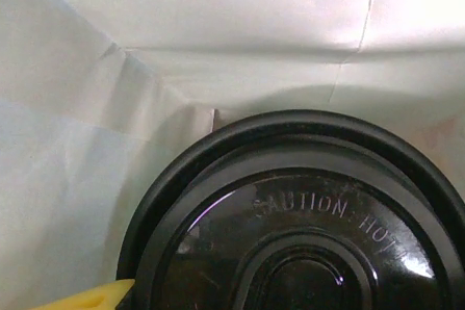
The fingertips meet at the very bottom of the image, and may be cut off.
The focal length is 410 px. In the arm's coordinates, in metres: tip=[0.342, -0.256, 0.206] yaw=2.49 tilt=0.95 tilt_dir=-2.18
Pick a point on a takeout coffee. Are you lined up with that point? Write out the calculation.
Takeout coffee: at (298, 273)
Going straight down, the gripper lands at: (297, 306)
Gap right in the picture ≈ 0.001 m
Gap up in the picture ≈ 0.005 m
Picture right, in the arm's axes = (cos(yaw), sin(yaw)) = (cos(2.49), sin(2.49)) = (-0.795, 0.606)
Picture up, in the arm's axes = (-sin(yaw), cos(yaw)) = (-0.606, -0.795)
Move = gap right * picture right + gap up * picture up = 0.001 * (-0.795, 0.606) + 0.005 * (-0.606, -0.795) = (-0.004, -0.003) m
Goal = tip + move = (0.342, -0.256) + (-0.004, -0.003) = (0.338, -0.259) m
Length of the move = sqrt((-0.004)^2 + (-0.003)^2) = 0.005 m
Lined up (within 0.02 m)? 0.005 < 0.02, so yes
